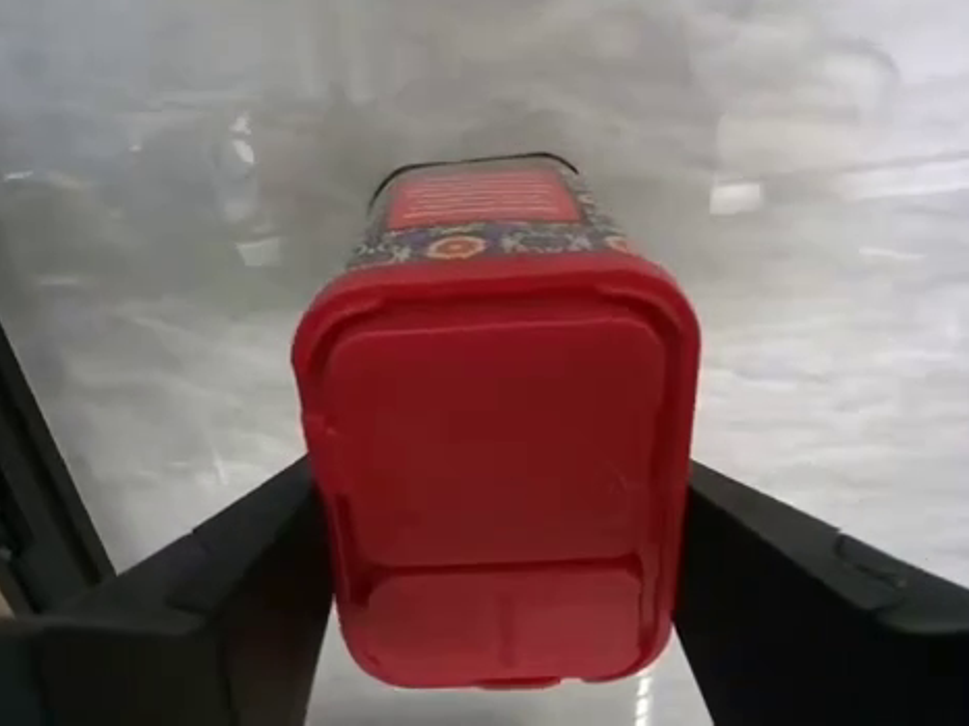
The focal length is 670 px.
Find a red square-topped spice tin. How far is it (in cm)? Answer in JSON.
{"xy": [488, 478], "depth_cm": 8.4}
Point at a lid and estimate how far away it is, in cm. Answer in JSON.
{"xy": [343, 534], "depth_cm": 8.7}
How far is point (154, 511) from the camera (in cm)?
19.7
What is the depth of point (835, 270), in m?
0.155
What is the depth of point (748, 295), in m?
0.159
